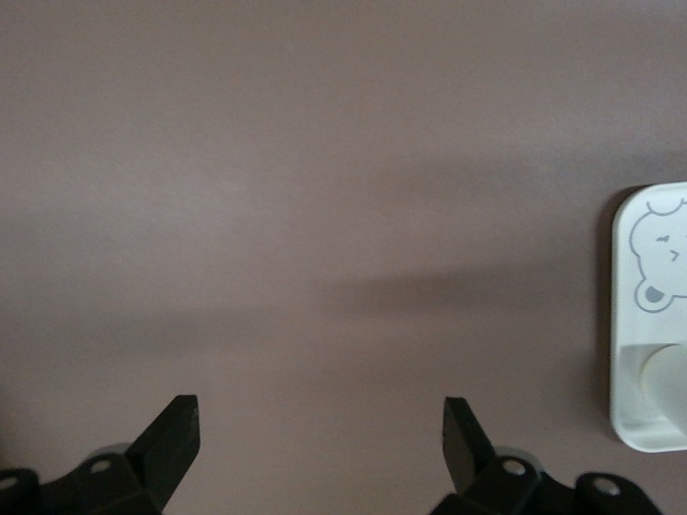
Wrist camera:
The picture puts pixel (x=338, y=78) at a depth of 12.3 in.
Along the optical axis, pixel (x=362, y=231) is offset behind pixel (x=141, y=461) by 8.5 in.
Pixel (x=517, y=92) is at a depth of 12.3 in.
